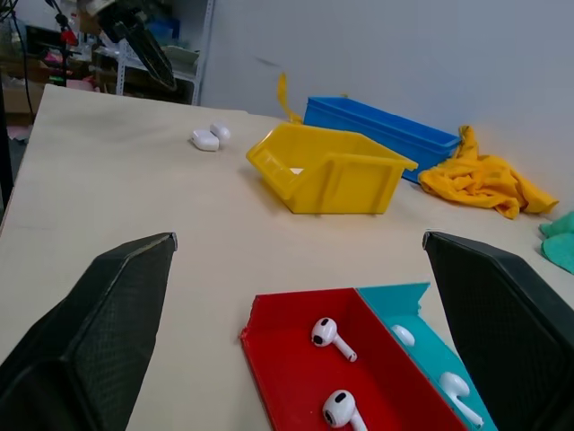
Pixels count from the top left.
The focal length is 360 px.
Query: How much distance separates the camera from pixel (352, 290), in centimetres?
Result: I'd say 24.8 centimetres.
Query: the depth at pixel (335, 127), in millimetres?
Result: About 741 millimetres.
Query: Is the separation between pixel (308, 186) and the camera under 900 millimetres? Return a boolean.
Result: true
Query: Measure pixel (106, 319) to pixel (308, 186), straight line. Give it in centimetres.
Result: I get 34.4 centimetres.
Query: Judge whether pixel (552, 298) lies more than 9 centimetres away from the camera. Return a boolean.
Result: false
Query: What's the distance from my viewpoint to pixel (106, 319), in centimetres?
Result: Around 6.3 centimetres.
